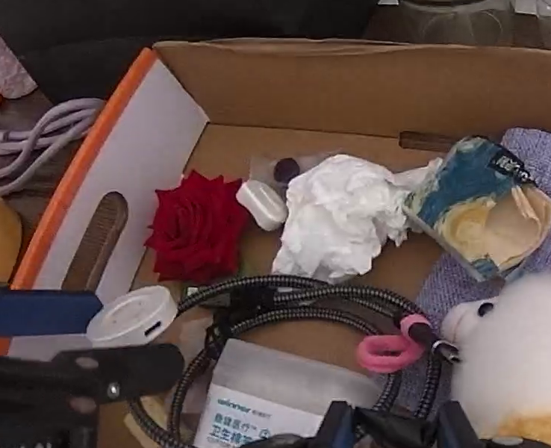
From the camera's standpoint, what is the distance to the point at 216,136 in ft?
1.11

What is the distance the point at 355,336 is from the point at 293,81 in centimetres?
13.1

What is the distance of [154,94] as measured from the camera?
0.994ft

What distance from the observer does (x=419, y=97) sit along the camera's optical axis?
251 mm

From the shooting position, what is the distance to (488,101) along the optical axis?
0.23 meters

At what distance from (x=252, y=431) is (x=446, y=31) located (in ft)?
0.72

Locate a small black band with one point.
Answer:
[396,428]

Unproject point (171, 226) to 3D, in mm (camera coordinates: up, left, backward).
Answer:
(-1, 53, -278)

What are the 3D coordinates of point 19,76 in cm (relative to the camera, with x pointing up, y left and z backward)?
(13.7, 23.9, -46.1)

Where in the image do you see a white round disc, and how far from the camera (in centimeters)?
(129, 316), 21.8 centimeters

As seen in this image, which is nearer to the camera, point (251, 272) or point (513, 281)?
point (513, 281)

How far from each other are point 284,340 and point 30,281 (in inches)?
4.97

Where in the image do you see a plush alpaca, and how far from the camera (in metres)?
(540, 335), 0.158 metres

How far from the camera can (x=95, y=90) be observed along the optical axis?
0.39 metres

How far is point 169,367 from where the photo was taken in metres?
0.20

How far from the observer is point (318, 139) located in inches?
12.09

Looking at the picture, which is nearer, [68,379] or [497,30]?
[68,379]

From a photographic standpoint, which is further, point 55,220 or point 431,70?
point 55,220

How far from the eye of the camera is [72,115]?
37.1 centimetres

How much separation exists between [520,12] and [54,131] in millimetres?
331
